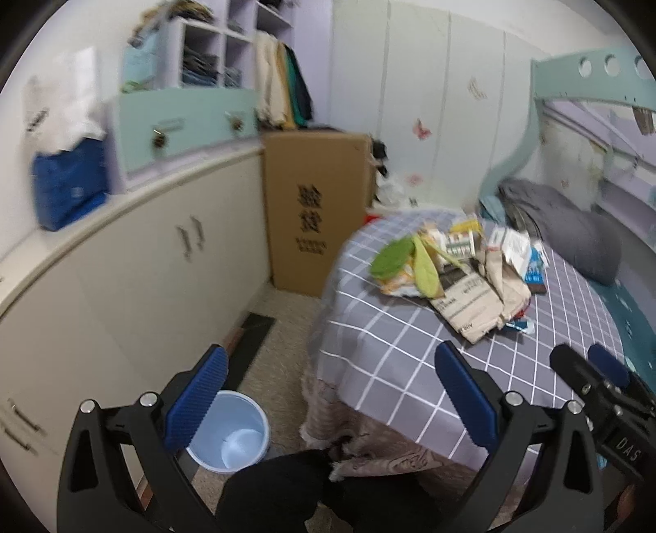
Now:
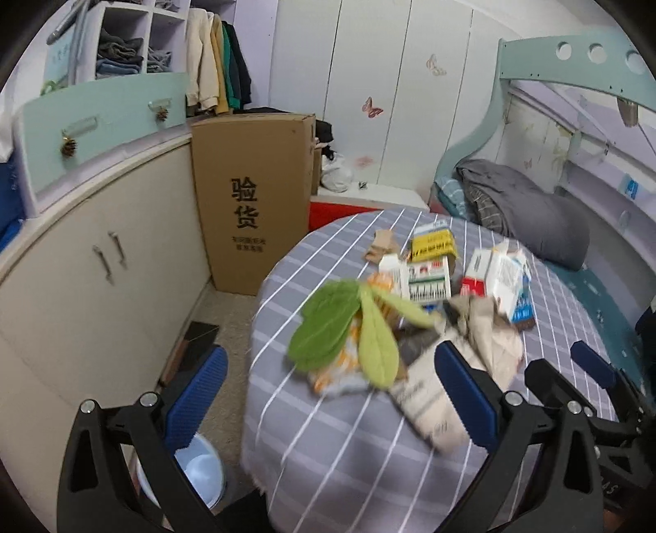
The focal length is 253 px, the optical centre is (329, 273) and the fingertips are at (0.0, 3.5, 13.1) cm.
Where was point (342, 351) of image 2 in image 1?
[403, 271]
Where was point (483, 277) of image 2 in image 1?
[499, 244]
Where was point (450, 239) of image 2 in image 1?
[477, 224]
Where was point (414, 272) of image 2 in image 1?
[450, 239]
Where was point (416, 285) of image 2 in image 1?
[450, 248]
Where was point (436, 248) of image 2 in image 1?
[466, 228]
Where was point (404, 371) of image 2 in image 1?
[442, 292]
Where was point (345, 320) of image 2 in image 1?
[405, 252]
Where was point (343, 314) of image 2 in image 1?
[403, 250]
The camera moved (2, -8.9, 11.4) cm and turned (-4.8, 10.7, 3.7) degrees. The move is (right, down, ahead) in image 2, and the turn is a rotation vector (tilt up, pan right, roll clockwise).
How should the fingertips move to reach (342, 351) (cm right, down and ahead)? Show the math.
Same point in image 1: (403, 271)
Lens distortion: small
With the camera's turn undone = (403, 271) rotated by (4.8, -10.7, -3.7) degrees = (353, 247)
Shift in y = 247 - 351 = -104 px
Pixels from centre = 247 - 273 = -26 px
Depth = (focal length · move down - pixels from centre · move ahead) / shift = (253 · (-8.9) - (-26) · 11.4) / (-104) = (-2251.7 - (-296.4)) / (-104) = -1955.3 / (-104) = 18.8 cm
Right of the camera ≈ 1.0 cm
Down from the camera ≈ 6.0 cm
Offset = (right, down, depth) - fingertips = (1.0, 6.0, 18.8) - (0.0, 3.5, 13.1) = (1.0, 2.5, 5.7) cm
Between the fingers? no
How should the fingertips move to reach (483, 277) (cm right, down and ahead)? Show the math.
Same point in image 1: (499, 244)
Lens distortion: too large to triangulate
Estimated depth ≈ 24.5 cm
Right of the camera ≈ 17.2 cm
Down from the camera ≈ 0.4 cm
Offset = (right, down, depth) - fingertips = (17.2, 0.4, 24.5) - (0.0, 3.5, 13.1) = (17.2, -3.1, 11.4) cm
Between the fingers? no
